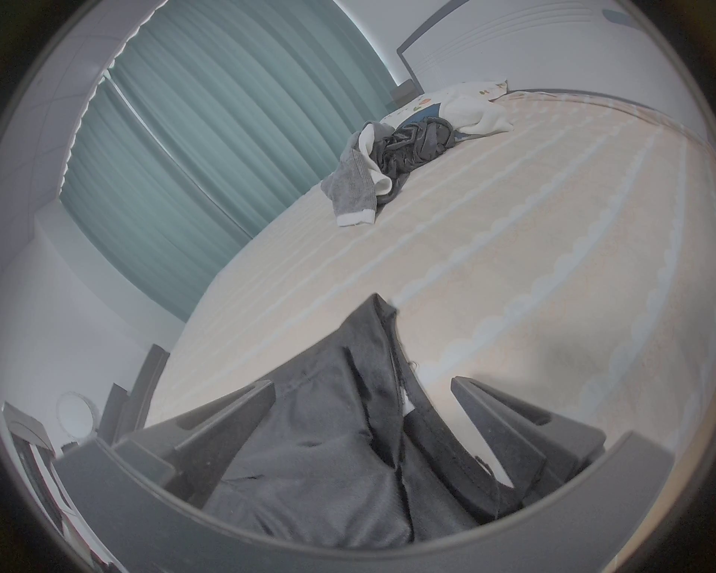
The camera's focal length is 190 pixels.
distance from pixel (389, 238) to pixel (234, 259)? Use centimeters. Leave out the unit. 130.6
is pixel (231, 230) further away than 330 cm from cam No.
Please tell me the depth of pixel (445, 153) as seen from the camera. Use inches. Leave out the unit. 13.9
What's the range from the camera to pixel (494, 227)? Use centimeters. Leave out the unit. 16.8
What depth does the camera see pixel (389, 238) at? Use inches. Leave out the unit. 10.3
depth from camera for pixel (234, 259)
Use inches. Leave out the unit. 47.3
